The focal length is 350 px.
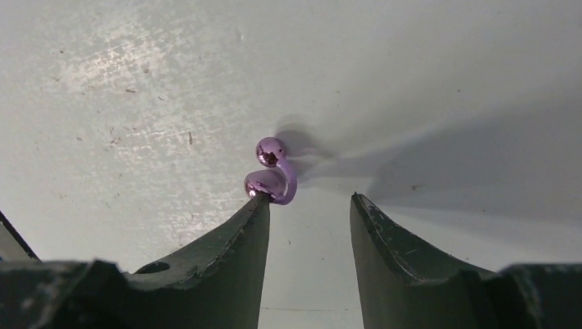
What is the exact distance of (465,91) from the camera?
0.113 m

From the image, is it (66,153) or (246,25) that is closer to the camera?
(246,25)

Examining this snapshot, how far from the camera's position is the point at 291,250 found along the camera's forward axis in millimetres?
188

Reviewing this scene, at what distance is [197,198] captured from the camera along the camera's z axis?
0.197 metres

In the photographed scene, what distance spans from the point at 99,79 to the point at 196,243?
13.1 centimetres

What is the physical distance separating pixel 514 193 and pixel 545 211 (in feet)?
0.042

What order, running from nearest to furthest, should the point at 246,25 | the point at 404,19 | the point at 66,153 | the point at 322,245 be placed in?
the point at 404,19 < the point at 246,25 < the point at 322,245 < the point at 66,153

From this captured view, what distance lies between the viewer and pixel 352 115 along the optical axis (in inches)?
5.29

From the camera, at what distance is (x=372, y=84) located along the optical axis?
0.125m

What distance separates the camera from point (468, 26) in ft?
0.340

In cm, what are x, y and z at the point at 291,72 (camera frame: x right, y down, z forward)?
(0.0, -3.5, 13.6)

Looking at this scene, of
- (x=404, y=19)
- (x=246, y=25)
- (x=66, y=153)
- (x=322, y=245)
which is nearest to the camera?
(x=404, y=19)

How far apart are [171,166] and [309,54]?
0.341 ft

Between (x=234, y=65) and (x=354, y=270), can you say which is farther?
(x=354, y=270)

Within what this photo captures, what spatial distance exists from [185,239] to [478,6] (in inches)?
7.67

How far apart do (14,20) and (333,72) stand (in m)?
0.169

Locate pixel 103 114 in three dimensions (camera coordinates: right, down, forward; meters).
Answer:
(-0.100, -0.027, 0.193)

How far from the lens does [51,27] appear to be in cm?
17.5

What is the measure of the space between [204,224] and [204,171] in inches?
1.52

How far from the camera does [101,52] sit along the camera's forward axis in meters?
0.171

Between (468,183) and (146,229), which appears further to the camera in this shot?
(146,229)

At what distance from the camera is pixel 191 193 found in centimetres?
19.7

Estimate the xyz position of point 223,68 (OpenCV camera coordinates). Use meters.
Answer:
(-0.028, -0.040, 0.148)
